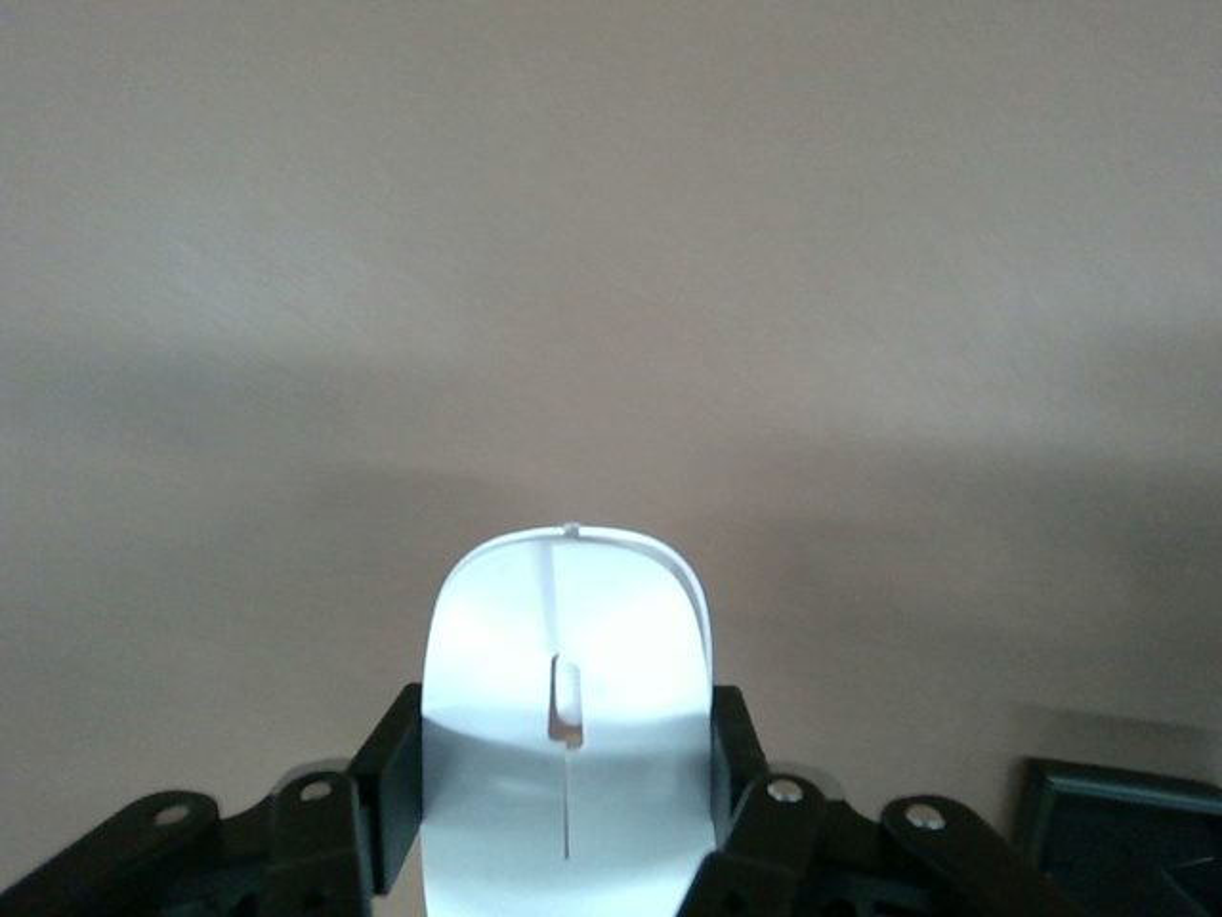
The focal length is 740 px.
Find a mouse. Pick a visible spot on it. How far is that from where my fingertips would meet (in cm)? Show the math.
Where the fingertips would meet: at (570, 746), depth ≈ 16.4 cm
Mouse: at (566, 698), depth ≈ 13.3 cm
Forward = object depth - fingertip depth = 13.3 - 16.4 = -3.1 cm
Right of the fingertips ≈ 0.1 cm
Down from the fingertips ≈ -2.1 cm
Straight-line distance = sqrt(forward^2 + right^2 + down^2) = sqrt((-3.1)^2 + 0.1^2 + (-2.1)^2) = 3.7 cm
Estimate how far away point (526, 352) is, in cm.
26.2
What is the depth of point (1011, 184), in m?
0.247
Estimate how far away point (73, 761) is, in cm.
28.8
